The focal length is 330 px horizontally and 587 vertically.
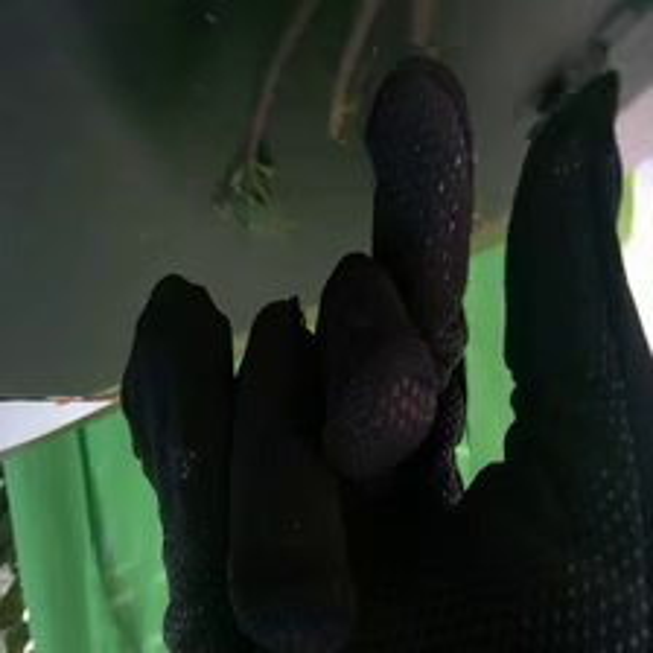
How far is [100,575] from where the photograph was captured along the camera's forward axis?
3.781ft

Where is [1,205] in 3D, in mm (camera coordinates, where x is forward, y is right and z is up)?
(113, -113, 23)

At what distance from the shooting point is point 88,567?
45.18 inches

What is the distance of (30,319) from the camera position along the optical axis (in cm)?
16.9

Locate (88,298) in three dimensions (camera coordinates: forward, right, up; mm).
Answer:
(178, -131, 8)

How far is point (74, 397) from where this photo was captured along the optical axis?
288 mm

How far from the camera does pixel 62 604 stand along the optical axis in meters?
1.122

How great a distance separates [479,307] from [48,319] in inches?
50.53

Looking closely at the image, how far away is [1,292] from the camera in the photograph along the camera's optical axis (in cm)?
14.6

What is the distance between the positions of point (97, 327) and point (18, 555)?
1343 millimetres

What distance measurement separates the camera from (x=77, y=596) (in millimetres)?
1134

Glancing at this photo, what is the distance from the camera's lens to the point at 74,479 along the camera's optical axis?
1.156 m

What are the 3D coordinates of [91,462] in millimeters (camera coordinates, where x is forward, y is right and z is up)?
(1171, -853, -278)

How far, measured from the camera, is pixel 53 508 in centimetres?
113.6
